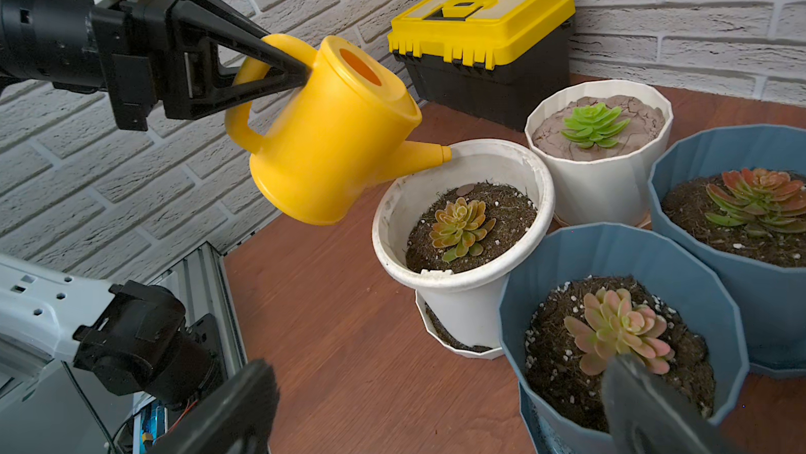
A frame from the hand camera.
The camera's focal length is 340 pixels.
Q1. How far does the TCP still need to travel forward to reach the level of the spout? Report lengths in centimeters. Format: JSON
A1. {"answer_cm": 25.0}

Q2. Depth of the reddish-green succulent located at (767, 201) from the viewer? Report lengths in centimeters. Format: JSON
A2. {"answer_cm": 24.6}

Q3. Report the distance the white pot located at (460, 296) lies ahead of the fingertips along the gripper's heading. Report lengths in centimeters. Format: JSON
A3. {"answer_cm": 14.6}

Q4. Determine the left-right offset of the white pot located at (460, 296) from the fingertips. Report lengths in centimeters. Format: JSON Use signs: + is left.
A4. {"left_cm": -1.3}

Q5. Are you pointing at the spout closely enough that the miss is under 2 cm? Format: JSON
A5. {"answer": false}

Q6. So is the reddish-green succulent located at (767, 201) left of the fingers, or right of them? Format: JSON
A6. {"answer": "right"}

